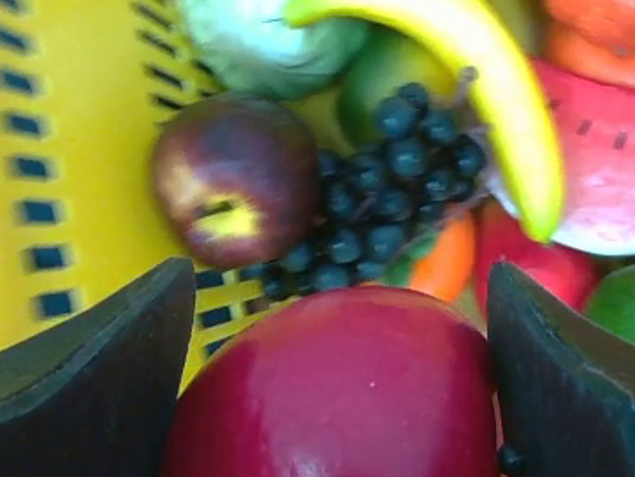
Checking point (2, 312) against point (537, 359), the one with less depth is point (537, 359).
From the viewpoint of this photo, point (463, 194) is 32.2 cm away.
Relative to the camera, point (329, 344) sits at a depth of 11.9 cm.
Checking point (30, 328) against point (310, 185), the farther from the camera turns out to be point (310, 185).
The range from the camera to point (459, 451) is 11.0 cm.
